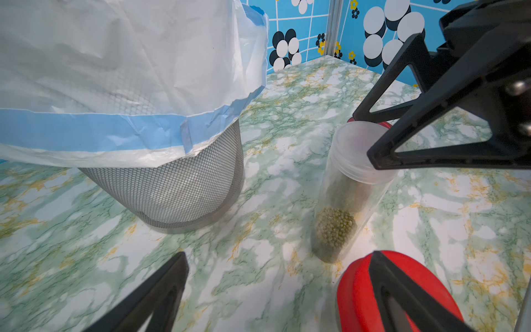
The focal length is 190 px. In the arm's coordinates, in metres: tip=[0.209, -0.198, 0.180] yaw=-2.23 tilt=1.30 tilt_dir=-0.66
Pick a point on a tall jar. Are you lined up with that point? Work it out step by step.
Tall jar: at (345, 195)
Spot straight below the gripper: (276, 323)
Gap right in the picture ≈ 0.060 m
Gap up in the picture ≈ 0.061 m
Picture right, in the arm's axes = (cos(yaw), sin(yaw)) = (cos(-2.23), sin(-2.23)) = (-0.612, -0.790)
Picture up, in the arm's axes = (-sin(yaw), cos(yaw)) = (0.790, -0.612)
Move = gap right * picture right + gap up * picture up = 0.060 * (-0.612, -0.790) + 0.061 * (0.790, -0.612) = (0.011, -0.085) m
New position = tip + move = (0.209, -0.198) + (0.011, -0.085) = (0.220, -0.283) m
Length of the move = sqrt(0.011^2 + (-0.085)^2) = 0.086 m
Lined up (within 0.02 m)? 0.086 >= 0.02, so no
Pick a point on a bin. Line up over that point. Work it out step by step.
Bin: at (177, 195)
Spot straight below the gripper: (276, 323)
Gap right in the picture ≈ -0.123 m
Gap up in the picture ≈ 0.105 m
Picture right, in the arm's axes = (cos(yaw), sin(yaw)) = (cos(-2.23), sin(-2.23)) = (-0.612, -0.790)
Picture up, in the arm's axes = (-sin(yaw), cos(yaw)) = (0.790, -0.612)
Move = gap right * picture right + gap up * picture up = -0.123 * (-0.612, -0.790) + 0.105 * (0.790, -0.612) = (0.158, 0.033) m
New position = tip + move = (0.209, -0.198) + (0.158, 0.033) = (0.367, -0.165) m
Length of the move = sqrt(0.158^2 + 0.033^2) = 0.161 m
Lined up before moving (within 0.02 m)? 0.161 >= 0.02, so no
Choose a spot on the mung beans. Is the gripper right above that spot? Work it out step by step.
Mung beans: at (336, 227)
Spot straight below the gripper: (276, 323)
Gap right in the picture ≈ 0.065 m
Gap up in the picture ≈ 0.060 m
Picture right, in the arm's axes = (cos(yaw), sin(yaw)) = (cos(-2.23), sin(-2.23)) = (-0.612, -0.790)
Picture up, in the arm's axes = (-sin(yaw), cos(yaw)) = (0.790, -0.612)
Move = gap right * picture right + gap up * picture up = 0.065 * (-0.612, -0.790) + 0.060 * (0.790, -0.612) = (0.008, -0.088) m
New position = tip + move = (0.209, -0.198) + (0.008, -0.088) = (0.217, -0.286) m
Length of the move = sqrt(0.008^2 + (-0.088)^2) = 0.088 m
Lined up (within 0.02 m)? 0.088 >= 0.02, so no
